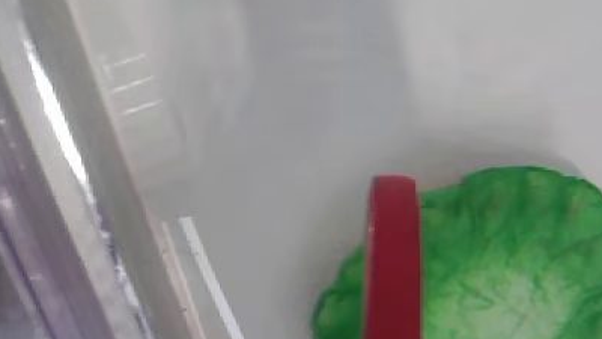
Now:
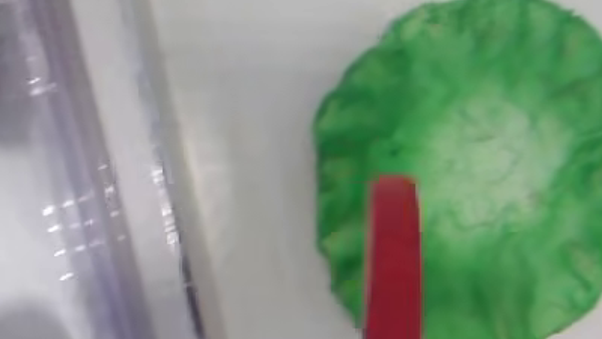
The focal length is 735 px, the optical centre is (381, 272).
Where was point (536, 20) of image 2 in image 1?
[536, 189]
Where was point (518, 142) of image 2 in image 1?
[521, 304]
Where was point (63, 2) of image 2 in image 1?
[55, 217]
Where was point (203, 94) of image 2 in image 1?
[203, 279]
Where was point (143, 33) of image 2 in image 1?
[137, 235]
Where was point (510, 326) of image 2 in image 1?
out of view
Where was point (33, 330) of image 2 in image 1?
out of view
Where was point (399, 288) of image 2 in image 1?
moved
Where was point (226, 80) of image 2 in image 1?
[224, 263]
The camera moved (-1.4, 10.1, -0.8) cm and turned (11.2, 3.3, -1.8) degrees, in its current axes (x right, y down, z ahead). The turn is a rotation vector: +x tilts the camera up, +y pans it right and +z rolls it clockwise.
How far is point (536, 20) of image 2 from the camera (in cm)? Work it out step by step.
Match in image 1: (536, 189)
Lens distortion: small
With the camera's turn undone = (536, 189) rotated by (-11.2, -3.3, 1.8) degrees = (492, 337)
Parallax in y = 337 - 20 = 317 px
Pixels from centre = 337 - 272 = 65 px
Depth = (focal length * move down - pixels from centre * move ahead) / parallax = (735 * 10.1 - 65 * (-0.8)) / 317 = (7423.5 - (-52)) / 317 = 7475.5 / 317 = 23.6 cm
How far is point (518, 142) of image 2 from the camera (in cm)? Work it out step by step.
Match in image 1: (521, 304)
Lens distortion: small
With the camera's turn undone = (521, 304) rotated by (-11.2, -3.3, 1.8) degrees = (477, 454)
Parallax in y = 454 - 142 = 312 px
Pixels from centre = 454 - 272 = 182 px
Depth = (focal length * move down - pixels from centre * move ahead) / parallax = (735 * 10.1 - 182 * (-0.8)) / 312 = (7423.5 - (-145.6)) / 312 = 7569.1 / 312 = 24.3 cm
